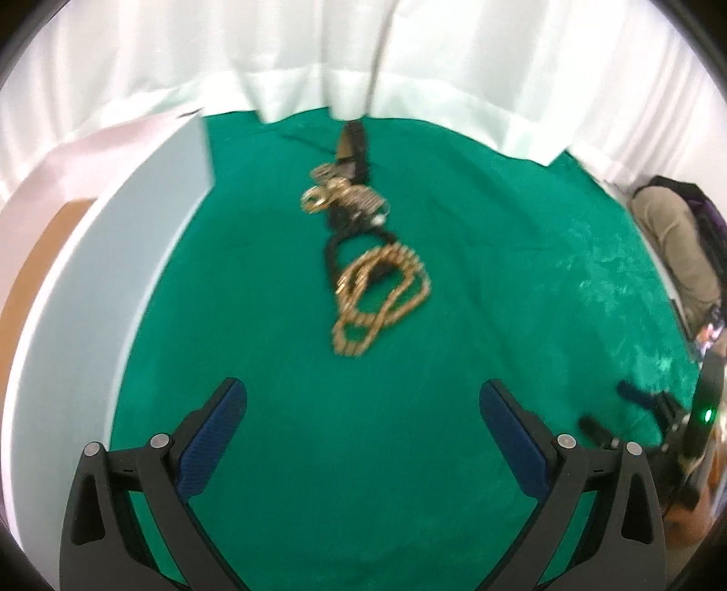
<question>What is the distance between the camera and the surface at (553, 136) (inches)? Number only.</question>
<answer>16.0</answer>
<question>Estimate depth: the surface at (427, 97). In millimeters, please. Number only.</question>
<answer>395</answer>
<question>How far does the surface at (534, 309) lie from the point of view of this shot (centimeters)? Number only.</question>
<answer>24.3</answer>
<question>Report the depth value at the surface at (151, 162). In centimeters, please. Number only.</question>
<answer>15.1</answer>
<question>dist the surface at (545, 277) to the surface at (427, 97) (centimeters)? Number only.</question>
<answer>36.9</answer>
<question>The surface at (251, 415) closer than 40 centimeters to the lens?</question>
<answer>yes</answer>
